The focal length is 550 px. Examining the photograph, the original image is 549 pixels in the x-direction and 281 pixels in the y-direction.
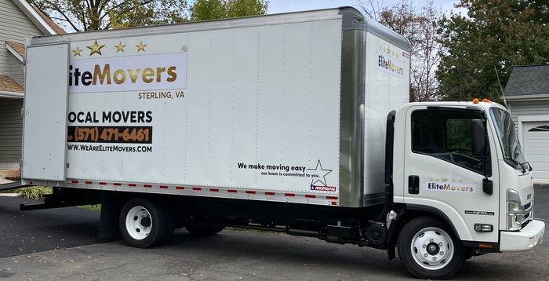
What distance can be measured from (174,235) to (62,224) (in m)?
2.52

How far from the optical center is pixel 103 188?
9.30m

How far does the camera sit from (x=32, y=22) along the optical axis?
19891 mm

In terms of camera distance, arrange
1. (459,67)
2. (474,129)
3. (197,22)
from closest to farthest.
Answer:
1. (474,129)
2. (197,22)
3. (459,67)

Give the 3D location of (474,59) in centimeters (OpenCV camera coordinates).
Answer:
(979, -398, 2720)

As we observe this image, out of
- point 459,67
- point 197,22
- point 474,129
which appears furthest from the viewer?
point 459,67

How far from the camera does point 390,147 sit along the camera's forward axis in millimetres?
7609

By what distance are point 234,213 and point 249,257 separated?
29.0 inches

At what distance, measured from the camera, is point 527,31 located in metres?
27.5

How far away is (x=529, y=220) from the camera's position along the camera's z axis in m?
7.47

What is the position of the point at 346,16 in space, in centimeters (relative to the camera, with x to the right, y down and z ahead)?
(97, -168, 750)

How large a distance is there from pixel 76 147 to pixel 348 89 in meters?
4.99

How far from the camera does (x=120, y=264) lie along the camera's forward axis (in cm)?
810

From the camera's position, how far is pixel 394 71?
331 inches

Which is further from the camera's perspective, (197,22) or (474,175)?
(197,22)

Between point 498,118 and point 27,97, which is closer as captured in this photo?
point 498,118

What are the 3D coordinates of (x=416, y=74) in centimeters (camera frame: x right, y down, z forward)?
(622, -286, 2422)

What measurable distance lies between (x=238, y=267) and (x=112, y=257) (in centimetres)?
204

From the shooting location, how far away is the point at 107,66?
30.7 ft

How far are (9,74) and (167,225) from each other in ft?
42.1

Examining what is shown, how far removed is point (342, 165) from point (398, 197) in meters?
0.87

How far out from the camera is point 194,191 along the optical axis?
27.9ft

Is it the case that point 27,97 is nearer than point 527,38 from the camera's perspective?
Yes
